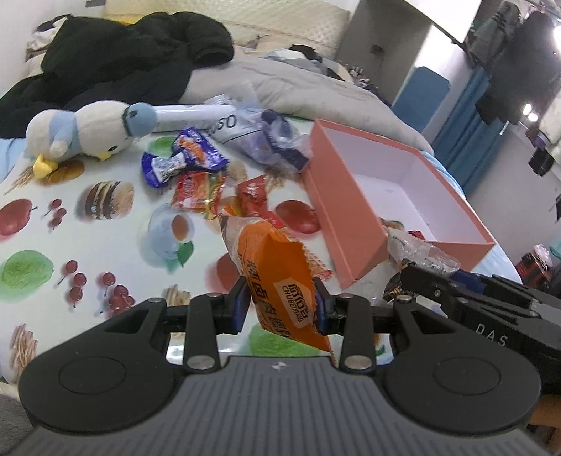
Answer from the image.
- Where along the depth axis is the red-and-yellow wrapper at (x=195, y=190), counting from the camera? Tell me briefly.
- I'd estimate 41.4 centimetres.
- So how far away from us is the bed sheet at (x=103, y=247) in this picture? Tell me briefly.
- Approximately 29.9 centimetres.
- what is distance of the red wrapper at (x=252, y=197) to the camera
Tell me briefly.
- That's 43.2 centimetres.
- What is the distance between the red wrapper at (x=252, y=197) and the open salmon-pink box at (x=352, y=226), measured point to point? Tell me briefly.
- It comes to 16.7 centimetres.
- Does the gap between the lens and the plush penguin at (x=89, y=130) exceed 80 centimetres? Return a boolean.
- False
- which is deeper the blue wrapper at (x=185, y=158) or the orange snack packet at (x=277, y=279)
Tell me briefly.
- The blue wrapper is farther.
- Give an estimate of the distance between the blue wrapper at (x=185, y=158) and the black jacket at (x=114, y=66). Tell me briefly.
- My estimate is 37.5 centimetres.
